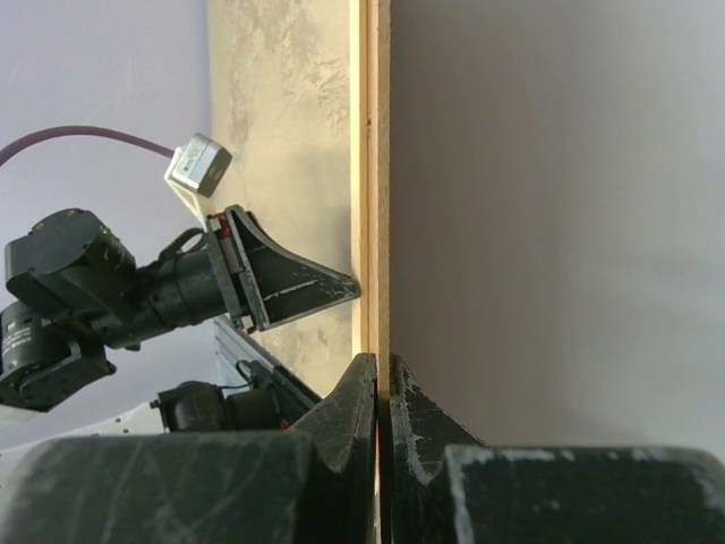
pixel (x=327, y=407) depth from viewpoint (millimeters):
97
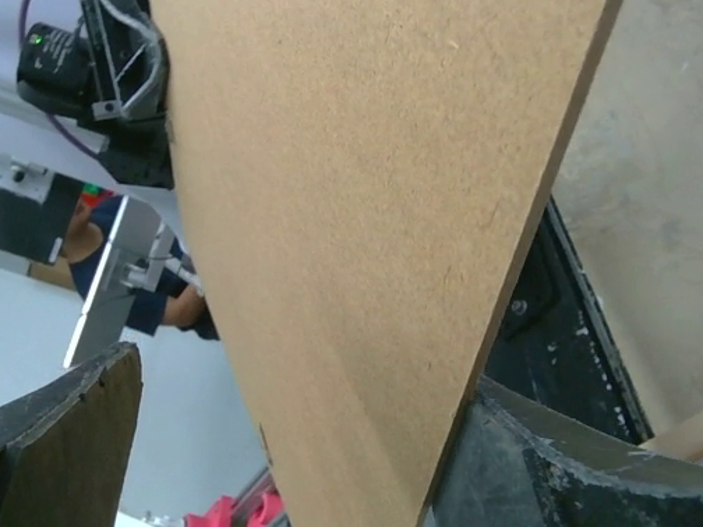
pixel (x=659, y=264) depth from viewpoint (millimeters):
437
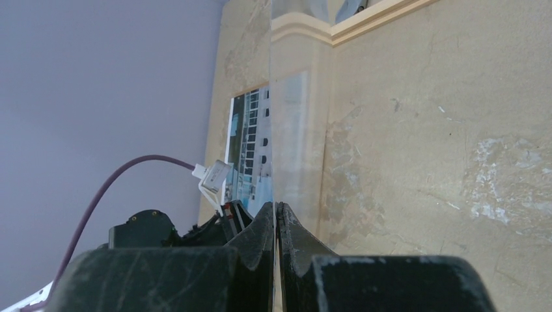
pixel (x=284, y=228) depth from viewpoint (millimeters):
103
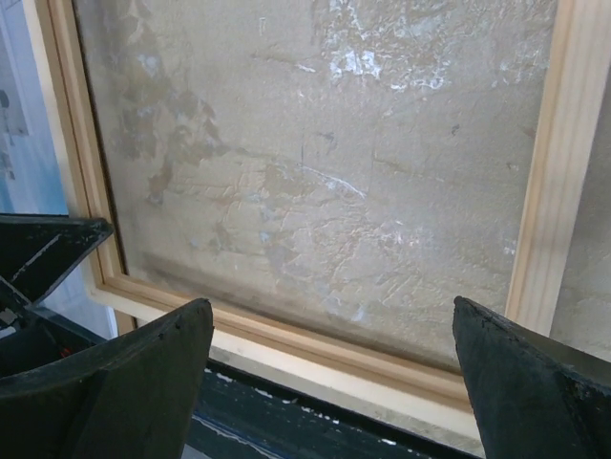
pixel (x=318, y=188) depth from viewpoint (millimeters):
247
